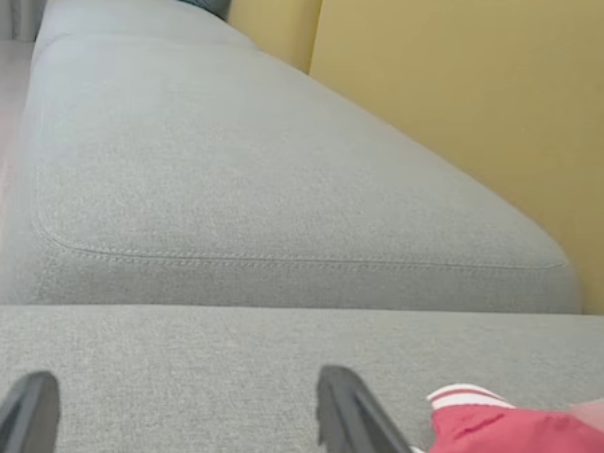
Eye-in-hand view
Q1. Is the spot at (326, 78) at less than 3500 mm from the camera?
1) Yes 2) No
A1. 1

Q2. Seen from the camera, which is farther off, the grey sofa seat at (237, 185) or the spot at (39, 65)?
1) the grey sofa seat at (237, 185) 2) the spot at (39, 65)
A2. 2

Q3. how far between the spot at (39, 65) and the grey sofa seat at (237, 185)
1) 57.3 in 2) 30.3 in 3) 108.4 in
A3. 2

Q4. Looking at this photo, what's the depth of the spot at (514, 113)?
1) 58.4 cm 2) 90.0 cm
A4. 2

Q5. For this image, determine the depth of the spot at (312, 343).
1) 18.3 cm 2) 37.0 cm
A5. 2

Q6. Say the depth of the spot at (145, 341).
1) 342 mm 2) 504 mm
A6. 1

